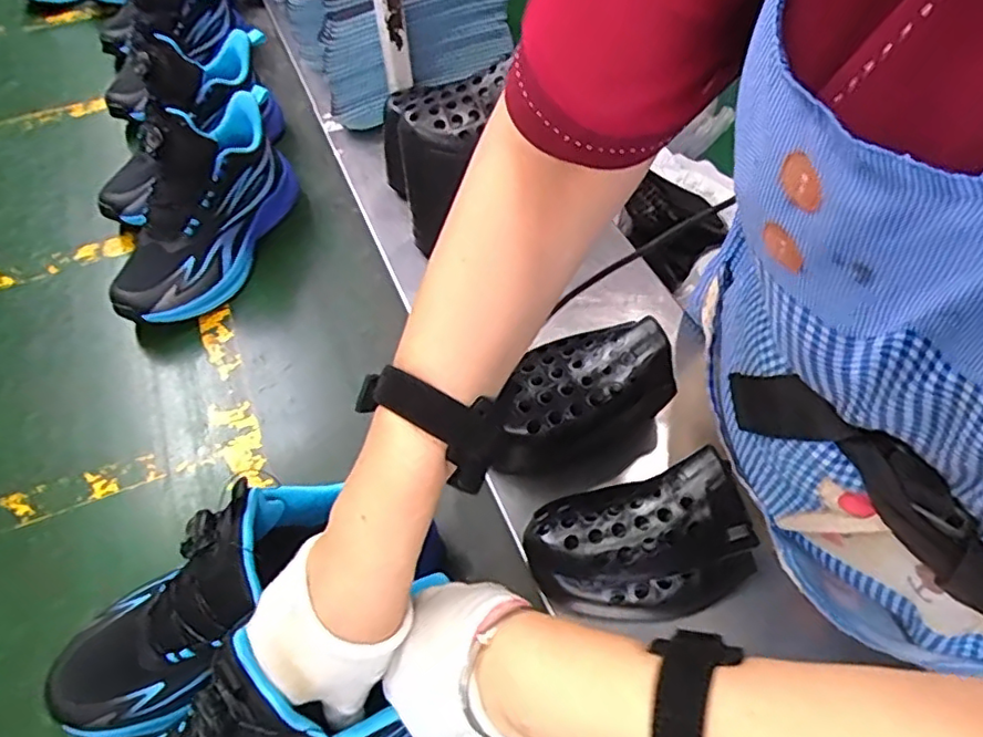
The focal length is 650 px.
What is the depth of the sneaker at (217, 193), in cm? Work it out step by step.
Opposite edges: (240, 90), (183, 321)
Actual size parallel to the image plane ≈ 24.6 cm
Apparent size = √((240 − 183)² + (321 − 90)²) = 238 px
Distance from the camera = focal length × actual size ÷ apparent size = 650 × 24.6 ÷ 238 = 67.2 cm
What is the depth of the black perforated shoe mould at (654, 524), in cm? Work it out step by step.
Opposite edges: (538, 586), (748, 512)
Actual size parallel to the image plane ≈ 15.0 cm
Apparent size = √((748 − 538)² + (586 − 512)²) = 223 px
Distance from the camera = focal length × actual size ÷ apparent size = 650 × 15.0 ÷ 223 = 43.7 cm
